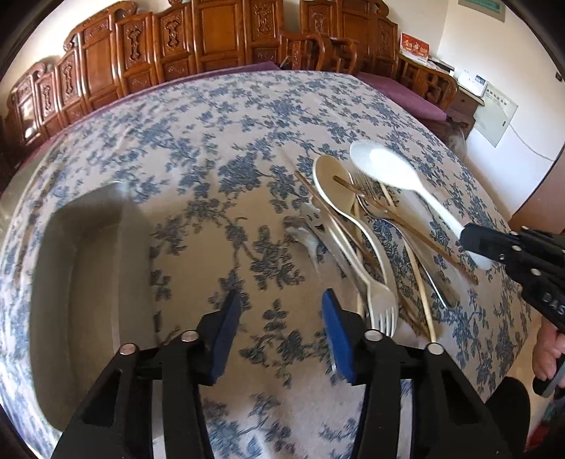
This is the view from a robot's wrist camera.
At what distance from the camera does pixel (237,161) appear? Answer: 243 millimeters
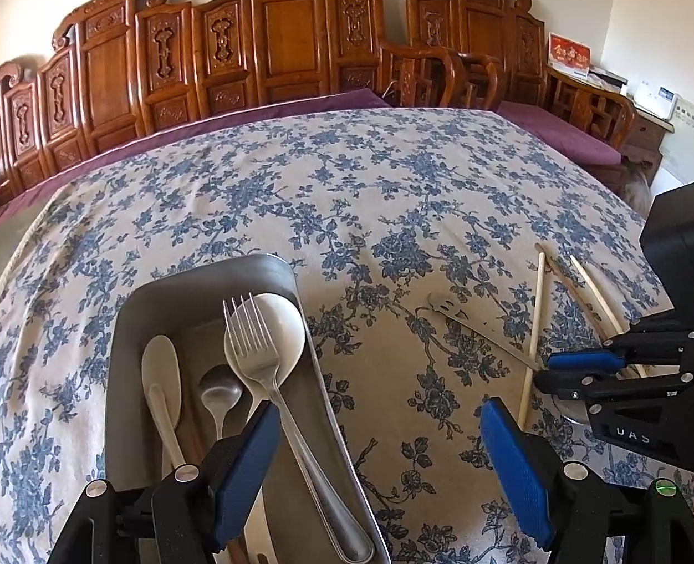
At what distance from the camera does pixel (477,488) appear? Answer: 157 millimeters
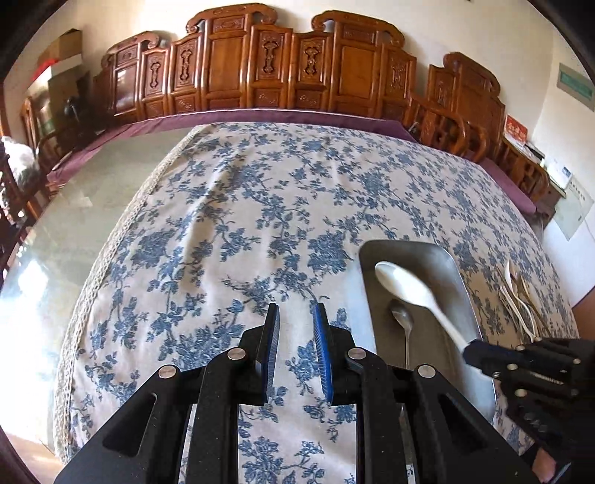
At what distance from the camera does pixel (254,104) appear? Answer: 1033 millimeters
